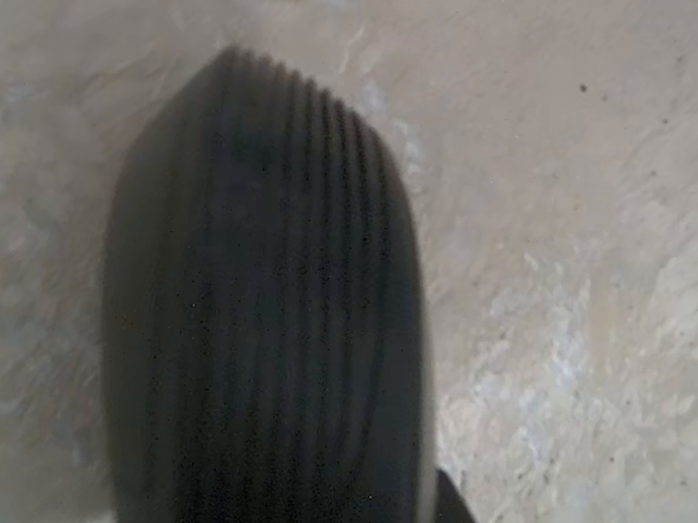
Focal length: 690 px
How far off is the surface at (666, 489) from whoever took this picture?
17 centimetres from the camera.

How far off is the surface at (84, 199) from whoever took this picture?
11 centimetres from the camera.

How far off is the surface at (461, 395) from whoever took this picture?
15 centimetres from the camera.

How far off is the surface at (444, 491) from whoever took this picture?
9 centimetres from the camera.

